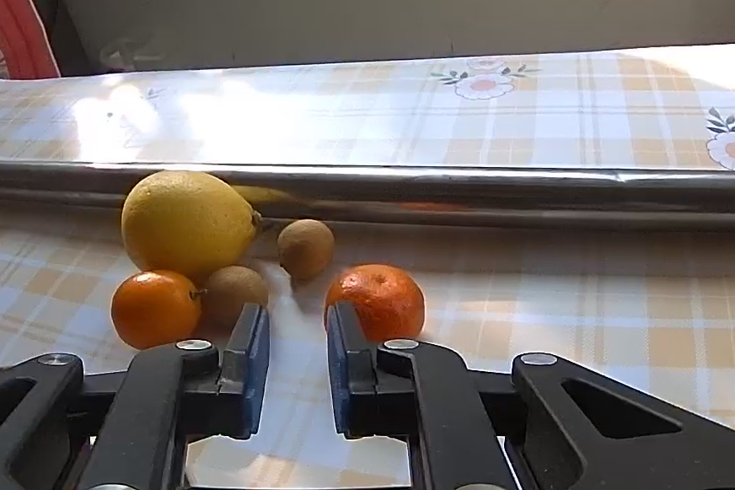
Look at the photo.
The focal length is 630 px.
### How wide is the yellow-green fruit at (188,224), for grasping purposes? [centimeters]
6.2 centimeters

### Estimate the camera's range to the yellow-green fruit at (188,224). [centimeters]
27.8 centimeters

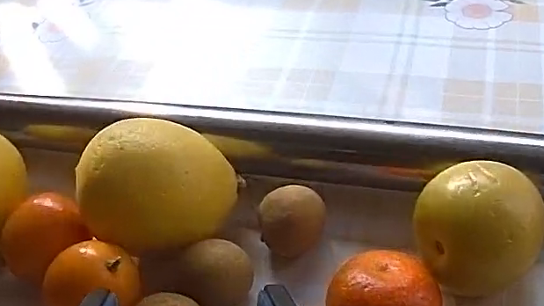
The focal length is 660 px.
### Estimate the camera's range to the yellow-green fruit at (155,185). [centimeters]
23.9 centimeters

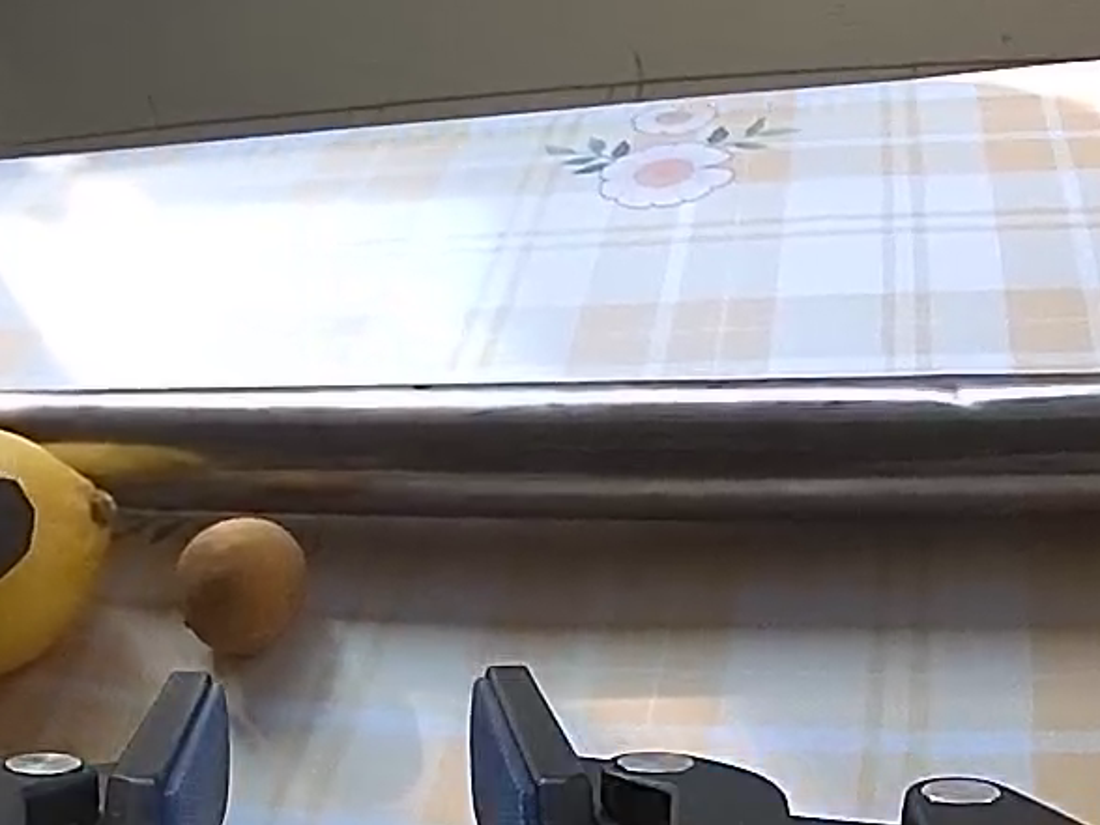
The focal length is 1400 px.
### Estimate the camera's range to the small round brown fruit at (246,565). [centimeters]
27.5 centimeters

